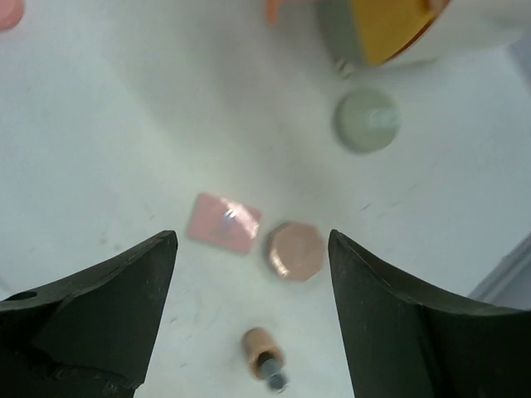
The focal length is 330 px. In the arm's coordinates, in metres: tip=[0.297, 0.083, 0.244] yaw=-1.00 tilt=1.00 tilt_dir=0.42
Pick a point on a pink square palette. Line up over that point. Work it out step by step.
Pink square palette: pixel (224, 223)
Going straight down, the gripper lands at: (215, 237)
Gap right in the picture ≈ 0.010 m
Gap up in the picture ≈ 0.016 m
Picture right, in the arm's axes = (cos(yaw), sin(yaw)) = (cos(-1.00), sin(-1.00)) = (0.540, -0.841)
Picture up, in the arm's axes = (-sin(yaw), cos(yaw)) = (0.841, 0.540)
Move = gap right × picture right + gap up × picture up = 0.010 × (0.540, -0.841) + 0.016 × (0.841, 0.540) = (0.019, 0.000) m
Target = tip + move = (0.297, 0.083) + (0.019, 0.000) = (0.316, 0.083) m
Length of the move = √(0.019² + 0.000²) = 0.019 m
Lined up before moving (within 0.02 m)? 0.019 < 0.02, so yes
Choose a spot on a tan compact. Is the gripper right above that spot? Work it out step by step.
Tan compact: pixel (296, 249)
Going straight down, the gripper lands at: (215, 237)
Gap right in the picture ≈ 0.087 m
Gap up in the picture ≈ -0.012 m
Picture right, in the arm's axes = (cos(yaw), sin(yaw)) = (cos(-1.00), sin(-1.00)) = (0.540, -0.841)
Picture up, in the arm's axes = (-sin(yaw), cos(yaw)) = (0.841, 0.540)
Move = gap right × picture right + gap up × picture up = 0.087 × (0.540, -0.841) + (-0.012) × (0.841, 0.540) = (0.037, -0.080) m
Target = tip + move = (0.297, 0.083) + (0.037, -0.080) = (0.334, 0.003) m
Length of the move = √(0.037² + (-0.080)²) = 0.088 m
Lined up (within 0.02 m)? 0.088 ≥ 0.02, so no
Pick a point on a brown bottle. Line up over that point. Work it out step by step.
Brown bottle: pixel (265, 353)
Going straight down, the gripper lands at: (215, 237)
Gap right in the picture ≈ 0.051 m
Gap up in the picture ≈ -0.117 m
Picture right, in the arm's axes = (cos(yaw), sin(yaw)) = (cos(-1.00), sin(-1.00)) = (0.540, -0.841)
Picture up, in the arm's axes = (-sin(yaw), cos(yaw)) = (0.841, 0.540)
Move = gap right × picture right + gap up × picture up = 0.051 × (0.540, -0.841) + (-0.117) × (0.841, 0.540) = (-0.071, -0.106) m
Target = tip + move = (0.297, 0.083) + (-0.071, -0.106) = (0.226, -0.023) m
Length of the move = √((-0.071)² + (-0.106)²) = 0.128 m
Lined up before moving (within 0.02 m)? 0.128 ≥ 0.02, so no
